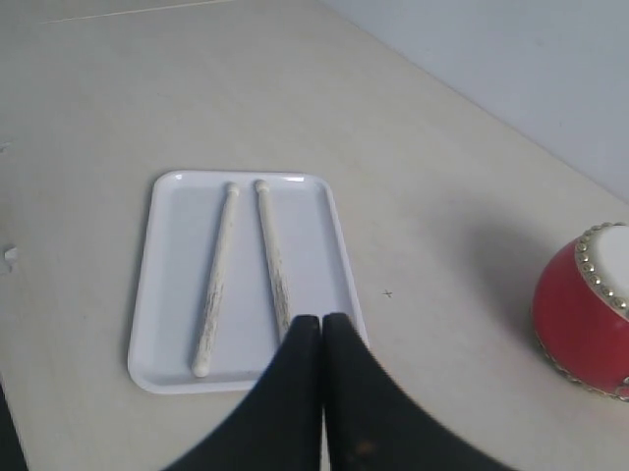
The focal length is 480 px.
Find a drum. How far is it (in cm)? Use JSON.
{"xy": [583, 314], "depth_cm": 38.6}
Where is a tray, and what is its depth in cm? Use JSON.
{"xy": [178, 227], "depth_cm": 49.1}
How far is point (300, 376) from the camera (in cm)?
8.7
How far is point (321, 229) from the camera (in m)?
0.52
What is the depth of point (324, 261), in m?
0.48
